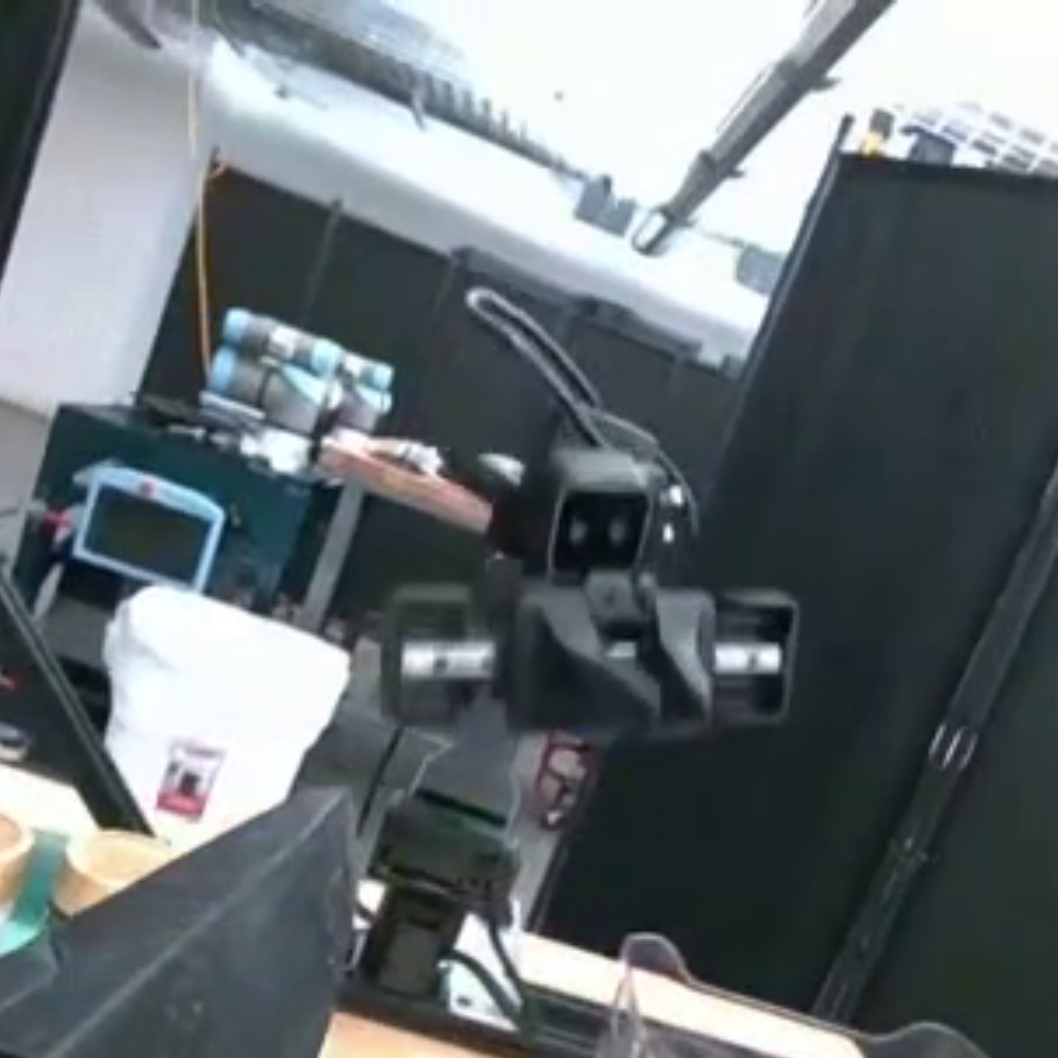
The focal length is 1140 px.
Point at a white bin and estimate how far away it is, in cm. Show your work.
Pixel: (228, 682)
Endpoints: (110, 673), (297, 766)
Size in pixels = sqrt((297 - 110)^2 + (766 - 673)^2) = 209 px
Real size ≈ 40.5 cm
Distance = focal length * real size / size in pixels = 1140 * 40.5 / 209 = 220.9 cm
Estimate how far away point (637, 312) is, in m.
4.817
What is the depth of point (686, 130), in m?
4.272
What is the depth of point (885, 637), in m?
1.490
